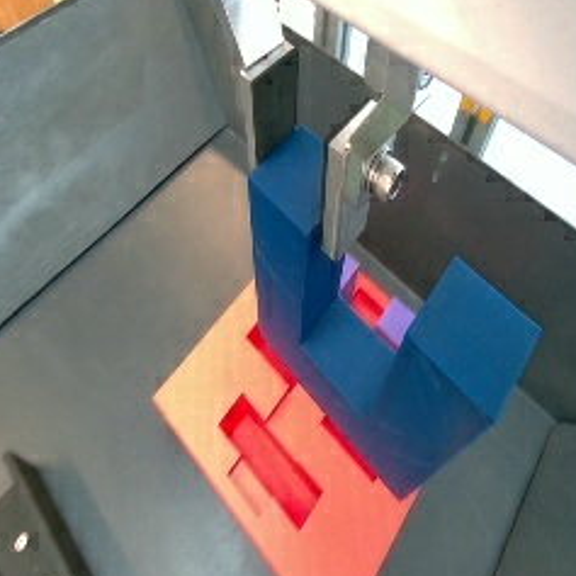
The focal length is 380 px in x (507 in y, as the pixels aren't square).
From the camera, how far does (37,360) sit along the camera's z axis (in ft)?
1.46

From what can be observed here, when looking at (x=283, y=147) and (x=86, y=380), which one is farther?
(x=86, y=380)

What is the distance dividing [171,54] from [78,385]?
14.63 inches

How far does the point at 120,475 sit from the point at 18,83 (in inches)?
14.93

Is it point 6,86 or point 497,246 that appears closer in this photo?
point 497,246

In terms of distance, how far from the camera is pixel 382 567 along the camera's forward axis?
363 millimetres

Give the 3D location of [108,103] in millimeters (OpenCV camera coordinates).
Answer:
(-247, -191, 513)

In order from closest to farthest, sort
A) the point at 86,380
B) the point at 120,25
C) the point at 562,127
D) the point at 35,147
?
the point at 562,127, the point at 86,380, the point at 35,147, the point at 120,25

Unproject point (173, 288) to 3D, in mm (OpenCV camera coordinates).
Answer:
(-146, 0, 485)

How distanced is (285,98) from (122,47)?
493 mm

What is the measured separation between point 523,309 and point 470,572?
0.20m

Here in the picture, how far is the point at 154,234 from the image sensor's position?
51.9 cm

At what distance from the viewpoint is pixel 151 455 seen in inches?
15.83

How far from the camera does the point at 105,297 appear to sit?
47.8 centimetres

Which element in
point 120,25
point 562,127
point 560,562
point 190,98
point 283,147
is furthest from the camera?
point 190,98

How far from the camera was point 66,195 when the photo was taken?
1.607 feet

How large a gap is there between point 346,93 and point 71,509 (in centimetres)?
44.1

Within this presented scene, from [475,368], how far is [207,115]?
556mm

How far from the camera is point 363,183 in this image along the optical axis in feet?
0.36

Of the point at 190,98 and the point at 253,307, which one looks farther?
the point at 190,98

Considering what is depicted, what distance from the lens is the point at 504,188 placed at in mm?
350

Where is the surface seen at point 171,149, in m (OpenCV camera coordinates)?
(-0.174, -0.155, 0.559)

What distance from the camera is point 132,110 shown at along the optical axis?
20.81 inches
